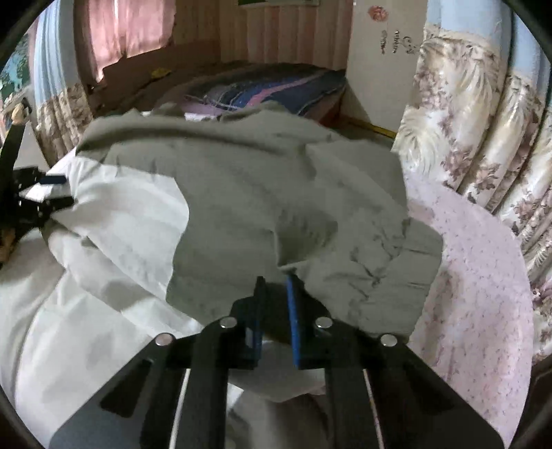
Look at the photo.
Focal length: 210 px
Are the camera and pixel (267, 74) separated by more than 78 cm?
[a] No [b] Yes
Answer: [b]
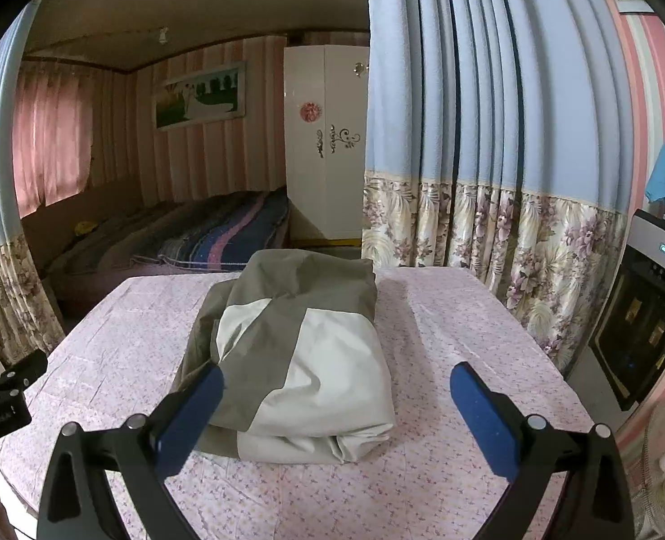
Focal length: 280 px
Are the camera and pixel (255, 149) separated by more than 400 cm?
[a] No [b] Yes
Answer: [a]
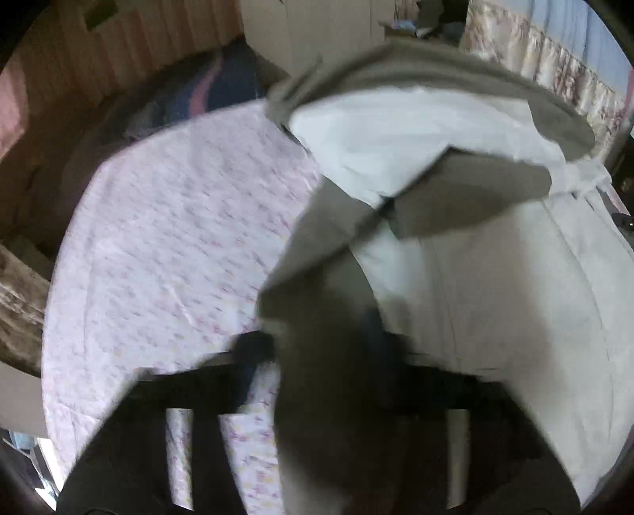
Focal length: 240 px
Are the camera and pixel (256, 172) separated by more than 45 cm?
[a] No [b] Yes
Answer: [a]
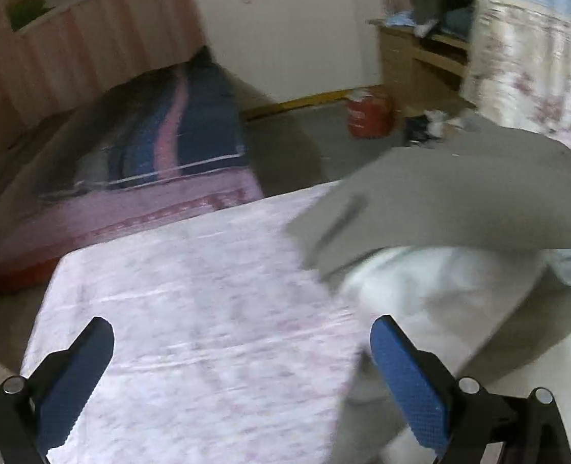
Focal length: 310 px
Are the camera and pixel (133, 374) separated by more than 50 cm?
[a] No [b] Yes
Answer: [a]
